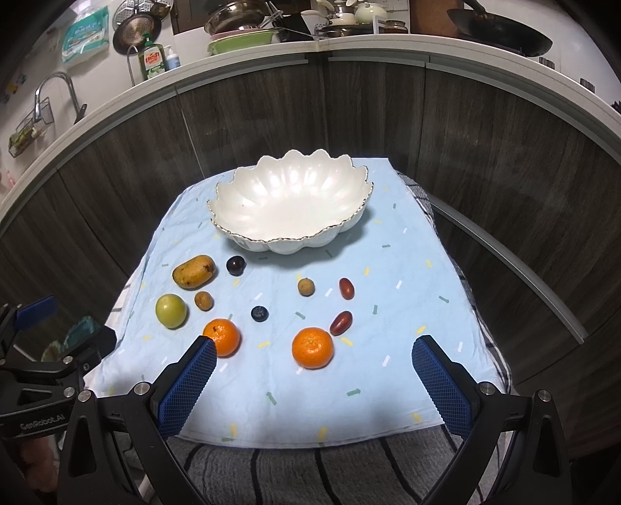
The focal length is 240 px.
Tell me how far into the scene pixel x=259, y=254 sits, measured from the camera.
Approximately 37.7 cm.
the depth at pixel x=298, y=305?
Approximately 30.6 cm.
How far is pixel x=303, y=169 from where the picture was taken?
Approximately 47.5 cm.
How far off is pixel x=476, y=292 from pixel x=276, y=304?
Approximately 51.6 cm.
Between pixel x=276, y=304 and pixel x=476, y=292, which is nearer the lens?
Pixel x=276, y=304.
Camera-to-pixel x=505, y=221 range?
Approximately 36.7 cm.
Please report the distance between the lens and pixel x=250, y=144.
Approximately 63.4 cm.
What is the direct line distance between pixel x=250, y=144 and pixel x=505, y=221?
Approximately 69.9 cm.
